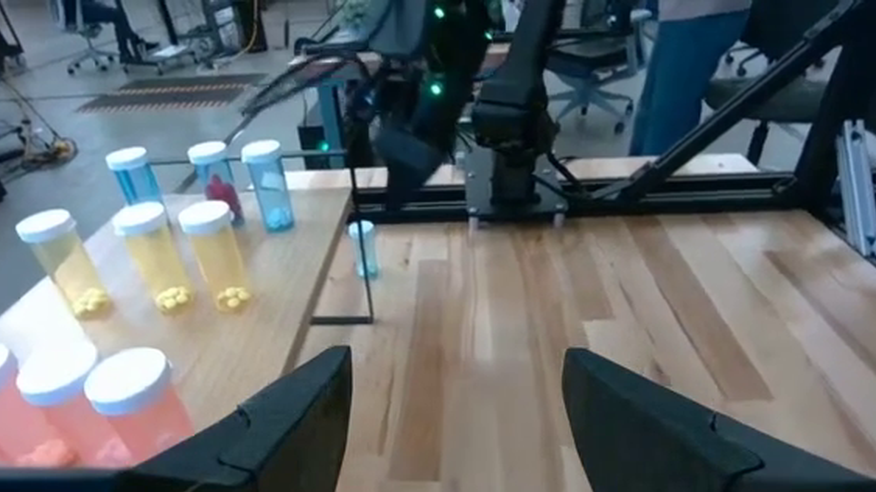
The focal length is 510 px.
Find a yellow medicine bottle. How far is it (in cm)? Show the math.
Position in the image: (140, 220)
Edges: (135, 206), (171, 313)
Apparent span = sqrt((171 - 135)^2 + (313 - 206)^2) = 113 px
Real span: about 6.6 cm
Distance from the camera = focal length * real span / apparent span = 510 * 6.6 / 113 = 29.8 cm
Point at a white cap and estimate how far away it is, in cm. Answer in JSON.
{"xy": [126, 383], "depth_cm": 17.1}
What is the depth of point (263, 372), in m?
0.253
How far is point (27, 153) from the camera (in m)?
3.264
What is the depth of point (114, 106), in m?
4.141
